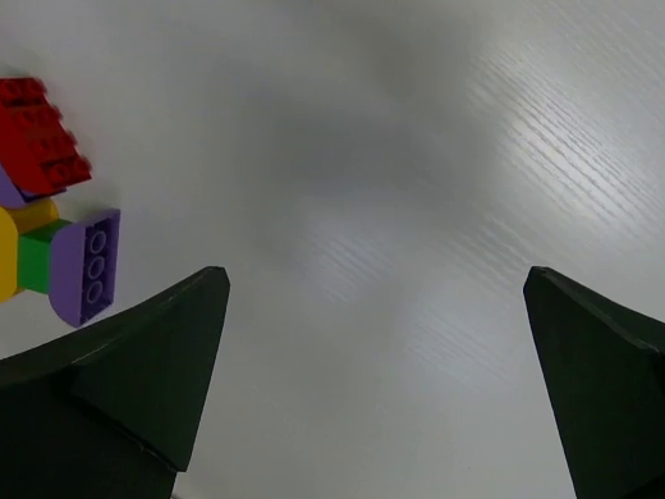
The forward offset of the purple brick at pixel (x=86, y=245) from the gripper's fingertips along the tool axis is 3 inches.
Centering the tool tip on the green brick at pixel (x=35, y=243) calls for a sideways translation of 7 inches left.
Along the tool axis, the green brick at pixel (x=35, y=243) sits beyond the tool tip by 3 inches.
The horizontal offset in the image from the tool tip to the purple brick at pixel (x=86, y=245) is 6 inches left.
